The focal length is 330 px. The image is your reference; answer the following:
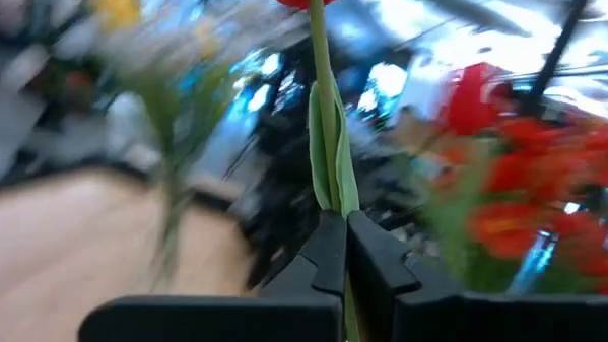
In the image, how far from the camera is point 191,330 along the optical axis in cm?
3.5

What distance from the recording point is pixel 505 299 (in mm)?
35

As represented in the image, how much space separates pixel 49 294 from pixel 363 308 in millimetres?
397

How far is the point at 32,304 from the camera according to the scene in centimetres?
32.7

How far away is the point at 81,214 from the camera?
1.645 feet

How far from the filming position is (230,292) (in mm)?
445

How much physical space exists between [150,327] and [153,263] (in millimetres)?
468

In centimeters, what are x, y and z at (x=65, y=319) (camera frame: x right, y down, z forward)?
(-23.5, 14.6, 32.4)

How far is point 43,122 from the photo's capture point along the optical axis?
3.087 m

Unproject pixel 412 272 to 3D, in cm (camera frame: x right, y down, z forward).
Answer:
(2.2, 2.0, 6.5)

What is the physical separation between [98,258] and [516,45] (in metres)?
3.576

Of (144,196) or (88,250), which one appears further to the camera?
(144,196)

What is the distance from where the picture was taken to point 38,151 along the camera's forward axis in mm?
593

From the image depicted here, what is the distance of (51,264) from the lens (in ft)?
1.265

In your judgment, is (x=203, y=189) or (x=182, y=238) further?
(x=203, y=189)

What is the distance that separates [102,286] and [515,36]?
3625mm

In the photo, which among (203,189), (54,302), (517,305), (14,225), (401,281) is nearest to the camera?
(517,305)

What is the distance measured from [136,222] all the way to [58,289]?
0.602 feet

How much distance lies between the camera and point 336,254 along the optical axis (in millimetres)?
74

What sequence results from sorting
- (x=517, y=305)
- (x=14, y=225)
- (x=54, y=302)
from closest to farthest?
(x=517, y=305), (x=54, y=302), (x=14, y=225)

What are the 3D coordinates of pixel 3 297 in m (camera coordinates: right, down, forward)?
(-0.293, 0.124, 0.323)

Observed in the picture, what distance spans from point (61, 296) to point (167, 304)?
1.350 ft

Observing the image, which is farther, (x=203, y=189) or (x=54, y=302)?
(x=203, y=189)
